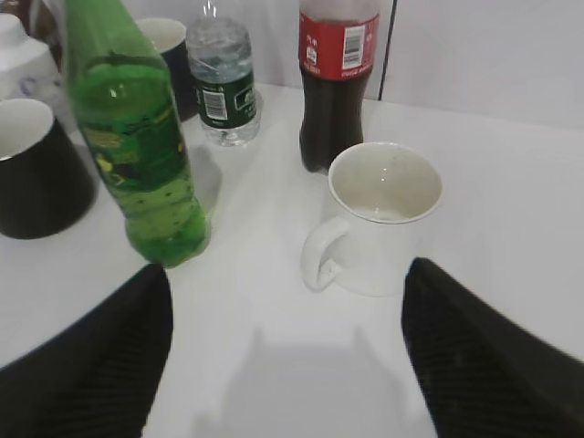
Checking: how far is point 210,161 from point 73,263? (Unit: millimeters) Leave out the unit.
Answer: 143
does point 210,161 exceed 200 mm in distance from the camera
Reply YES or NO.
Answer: YES.
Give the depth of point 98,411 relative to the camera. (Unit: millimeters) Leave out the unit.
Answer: 77
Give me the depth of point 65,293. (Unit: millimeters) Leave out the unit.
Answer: 329
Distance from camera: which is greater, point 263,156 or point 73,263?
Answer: point 263,156
